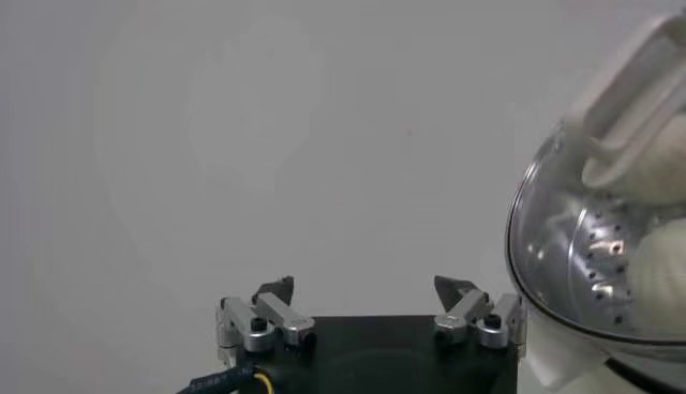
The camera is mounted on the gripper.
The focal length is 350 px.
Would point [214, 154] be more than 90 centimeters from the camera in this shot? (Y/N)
N
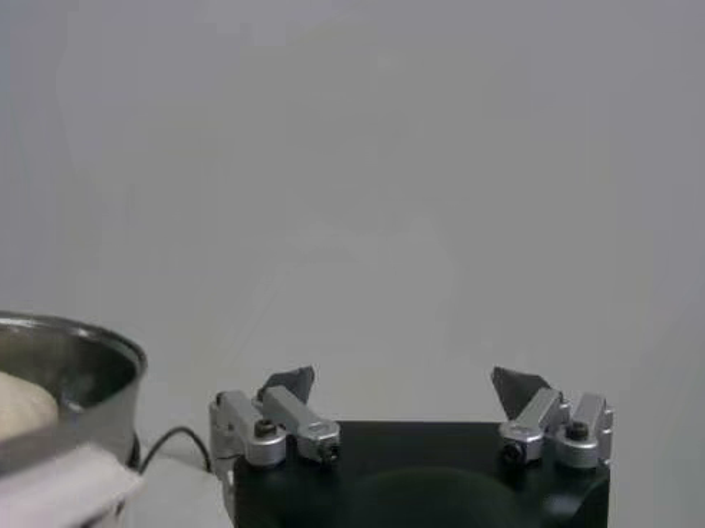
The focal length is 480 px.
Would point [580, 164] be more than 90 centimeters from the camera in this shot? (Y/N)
N
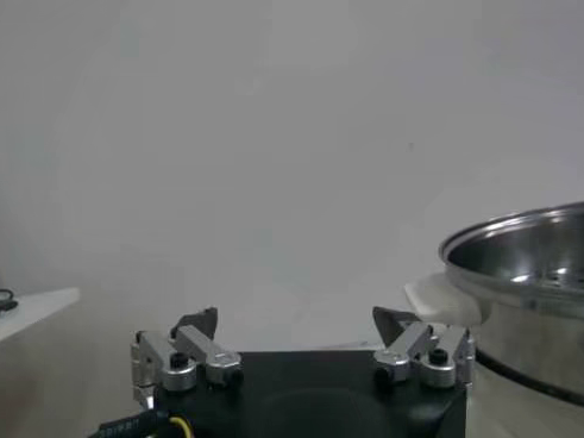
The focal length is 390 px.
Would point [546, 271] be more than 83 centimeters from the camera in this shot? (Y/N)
N
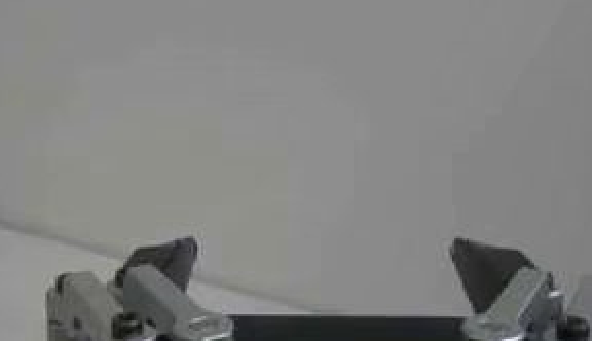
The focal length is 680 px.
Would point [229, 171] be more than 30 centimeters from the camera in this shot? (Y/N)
Y
